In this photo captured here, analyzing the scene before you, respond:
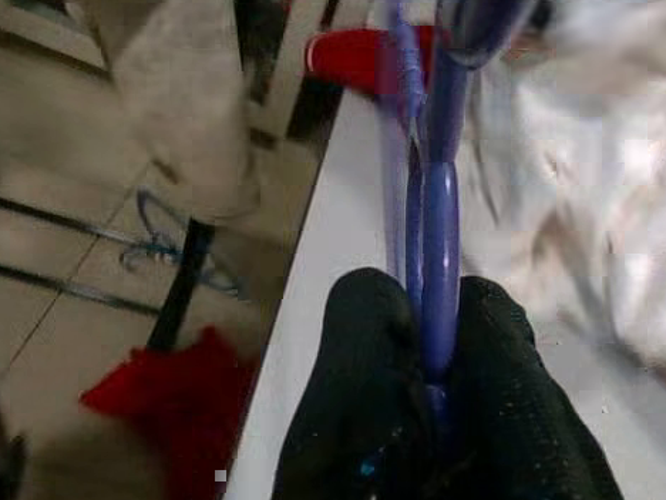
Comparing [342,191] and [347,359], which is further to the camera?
[342,191]

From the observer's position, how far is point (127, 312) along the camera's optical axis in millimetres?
1004

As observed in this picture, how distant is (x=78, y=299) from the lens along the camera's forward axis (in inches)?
39.15

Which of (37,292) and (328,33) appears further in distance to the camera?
(37,292)

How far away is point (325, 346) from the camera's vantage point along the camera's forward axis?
0.244ft

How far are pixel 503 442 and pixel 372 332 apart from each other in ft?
0.067

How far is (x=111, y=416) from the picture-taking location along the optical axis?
889 mm

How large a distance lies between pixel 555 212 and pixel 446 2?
269 millimetres

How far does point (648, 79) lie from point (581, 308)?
0.415ft

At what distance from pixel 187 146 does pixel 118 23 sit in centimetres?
13.9

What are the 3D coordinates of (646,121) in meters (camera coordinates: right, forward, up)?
(0.165, 0.292, 0.067)

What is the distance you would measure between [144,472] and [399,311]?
88.9 cm

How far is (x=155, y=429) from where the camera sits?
87.9 centimetres

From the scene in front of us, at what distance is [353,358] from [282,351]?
0.158 meters

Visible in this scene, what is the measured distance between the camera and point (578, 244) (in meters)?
0.311

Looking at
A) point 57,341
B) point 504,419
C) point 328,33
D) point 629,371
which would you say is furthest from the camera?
point 57,341

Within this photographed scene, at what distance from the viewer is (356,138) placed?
33.1 cm

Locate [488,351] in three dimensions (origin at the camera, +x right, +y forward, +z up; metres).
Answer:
(0.019, 0.071, -0.013)

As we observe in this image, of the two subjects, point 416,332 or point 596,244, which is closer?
point 416,332

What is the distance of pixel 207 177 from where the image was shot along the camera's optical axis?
67.4 centimetres

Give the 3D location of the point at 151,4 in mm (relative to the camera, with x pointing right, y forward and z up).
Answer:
(-183, 598, 248)

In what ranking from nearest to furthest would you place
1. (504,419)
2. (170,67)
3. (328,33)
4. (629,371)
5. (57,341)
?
(504,419) → (629,371) → (328,33) → (170,67) → (57,341)

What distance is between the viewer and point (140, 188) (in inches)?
47.19
